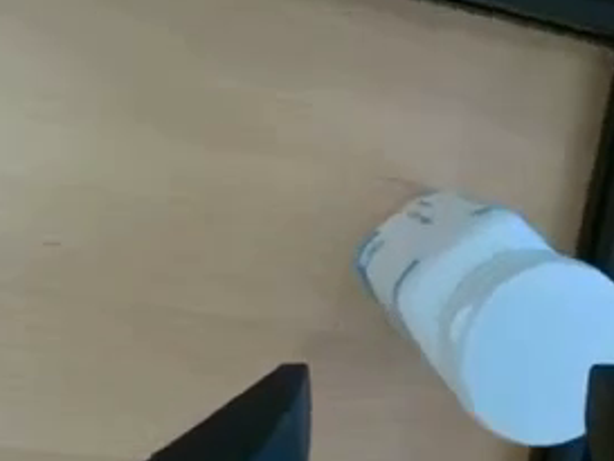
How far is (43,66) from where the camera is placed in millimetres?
207

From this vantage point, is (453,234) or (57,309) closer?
(453,234)

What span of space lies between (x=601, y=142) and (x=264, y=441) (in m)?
0.19

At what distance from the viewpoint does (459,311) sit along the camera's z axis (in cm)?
14.8

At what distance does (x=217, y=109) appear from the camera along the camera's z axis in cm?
21.3

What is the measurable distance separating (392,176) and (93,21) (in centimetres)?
9.3

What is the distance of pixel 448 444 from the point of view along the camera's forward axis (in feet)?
0.77

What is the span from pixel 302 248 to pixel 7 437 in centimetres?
10.1

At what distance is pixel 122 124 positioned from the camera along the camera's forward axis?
8.30 inches

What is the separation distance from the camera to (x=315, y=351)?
0.741 feet

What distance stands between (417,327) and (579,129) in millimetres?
102

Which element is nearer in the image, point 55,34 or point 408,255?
point 408,255

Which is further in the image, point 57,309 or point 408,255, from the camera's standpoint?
point 57,309

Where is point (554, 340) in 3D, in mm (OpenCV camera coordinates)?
(51, 23, 145)

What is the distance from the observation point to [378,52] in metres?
0.22

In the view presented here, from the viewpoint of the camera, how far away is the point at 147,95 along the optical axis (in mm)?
211

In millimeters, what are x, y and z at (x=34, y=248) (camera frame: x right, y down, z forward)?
(-75, 5, 212)

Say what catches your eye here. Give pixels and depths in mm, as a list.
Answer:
- white bottle (486,311): 144 mm
